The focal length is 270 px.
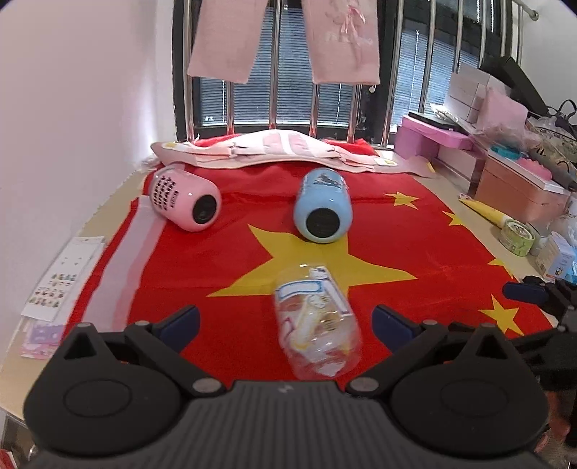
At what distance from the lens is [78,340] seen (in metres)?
0.069

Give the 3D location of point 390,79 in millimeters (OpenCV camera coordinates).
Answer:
(347, -549, 745)

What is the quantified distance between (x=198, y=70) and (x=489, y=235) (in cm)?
83.4

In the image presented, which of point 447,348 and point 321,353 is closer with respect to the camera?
point 447,348

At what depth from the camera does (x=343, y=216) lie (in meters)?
0.352

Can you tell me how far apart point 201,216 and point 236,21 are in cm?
55.7

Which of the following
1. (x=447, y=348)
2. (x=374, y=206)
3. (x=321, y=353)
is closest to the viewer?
(x=447, y=348)

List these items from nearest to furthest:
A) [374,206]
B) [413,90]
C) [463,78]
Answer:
[374,206] → [463,78] → [413,90]

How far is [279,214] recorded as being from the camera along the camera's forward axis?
1.480 feet

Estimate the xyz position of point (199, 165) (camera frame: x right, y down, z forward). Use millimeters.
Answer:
(-209, -180, 592)

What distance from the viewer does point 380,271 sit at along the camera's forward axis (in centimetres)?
34.1

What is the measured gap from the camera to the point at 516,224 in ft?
1.355

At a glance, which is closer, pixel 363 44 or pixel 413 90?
pixel 363 44

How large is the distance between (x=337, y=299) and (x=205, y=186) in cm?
25.9

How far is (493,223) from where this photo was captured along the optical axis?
48.0 centimetres

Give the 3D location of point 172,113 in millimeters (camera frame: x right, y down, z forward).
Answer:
(-407, -450, 804)

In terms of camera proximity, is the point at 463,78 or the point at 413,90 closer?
the point at 463,78

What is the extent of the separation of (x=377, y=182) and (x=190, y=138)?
592mm

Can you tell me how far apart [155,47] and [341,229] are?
2.859 ft

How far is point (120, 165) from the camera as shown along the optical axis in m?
0.556

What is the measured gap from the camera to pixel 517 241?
37.9 centimetres

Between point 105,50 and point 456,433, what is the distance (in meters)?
0.726

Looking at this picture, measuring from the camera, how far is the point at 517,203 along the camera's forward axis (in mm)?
435
